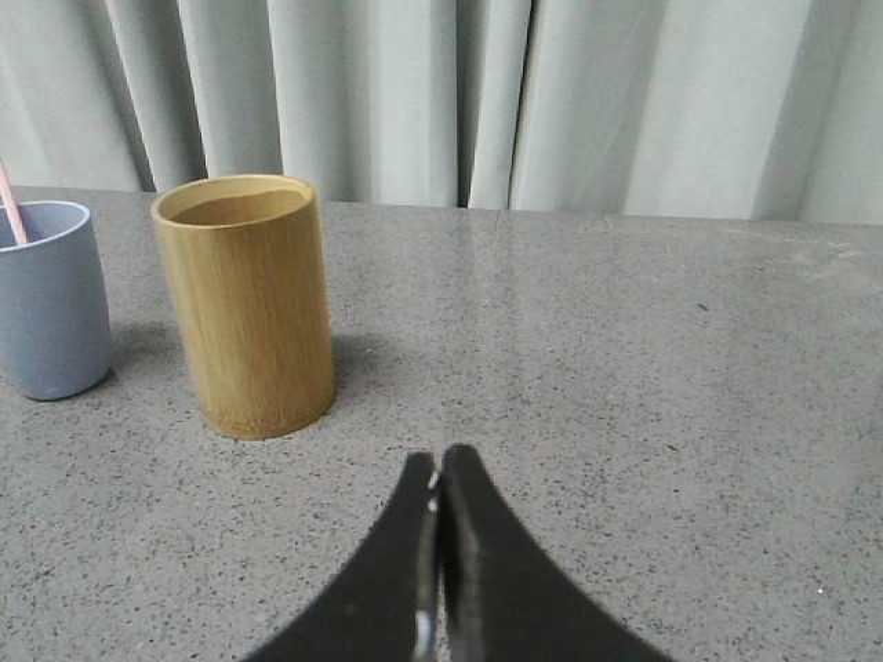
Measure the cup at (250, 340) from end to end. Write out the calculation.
Physical size ≈ 14.7 cm
Edges: (229, 177), (263, 438)
Size in the image = √((263 - 229)² + (438 - 177)²) = 263 px
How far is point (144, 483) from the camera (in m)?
0.354
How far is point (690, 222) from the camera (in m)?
0.658
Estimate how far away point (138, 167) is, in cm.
76.0
